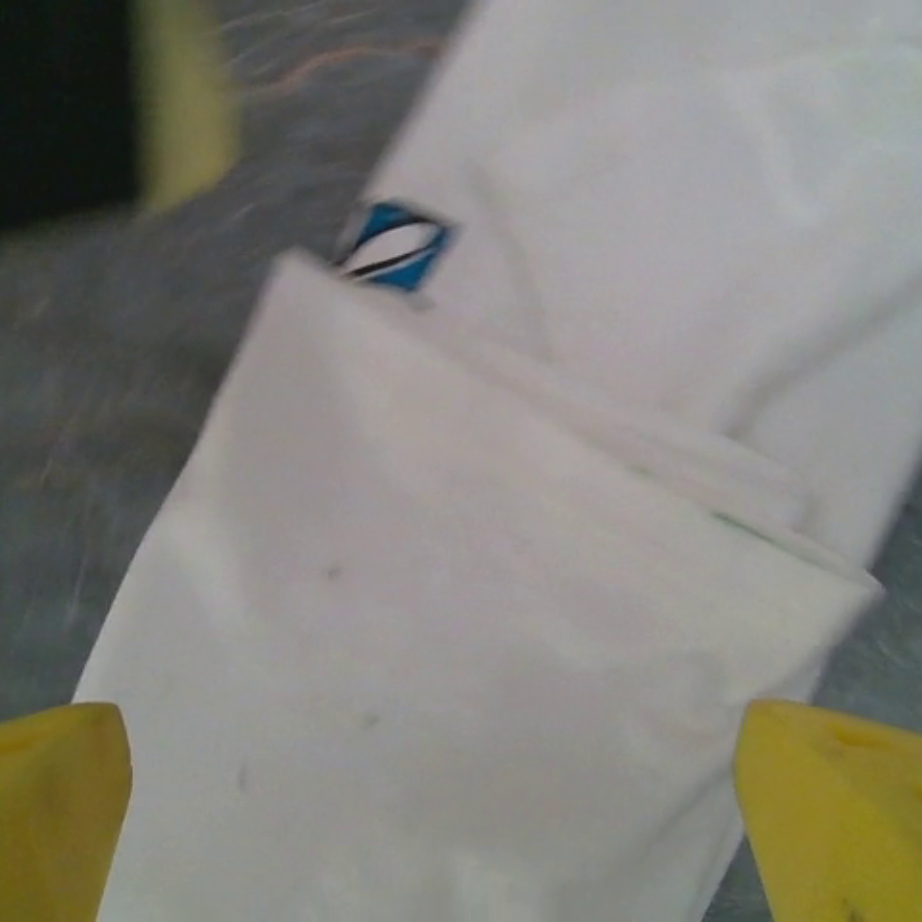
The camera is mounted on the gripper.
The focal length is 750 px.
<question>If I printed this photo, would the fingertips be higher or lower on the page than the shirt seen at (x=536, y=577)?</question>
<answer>lower</answer>
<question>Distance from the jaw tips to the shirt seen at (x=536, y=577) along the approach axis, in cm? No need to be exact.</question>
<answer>10</answer>
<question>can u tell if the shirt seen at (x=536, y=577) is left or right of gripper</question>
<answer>right</answer>
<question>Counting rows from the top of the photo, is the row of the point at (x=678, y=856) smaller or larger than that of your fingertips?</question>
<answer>larger</answer>
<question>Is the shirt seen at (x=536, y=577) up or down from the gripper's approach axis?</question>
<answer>down</answer>
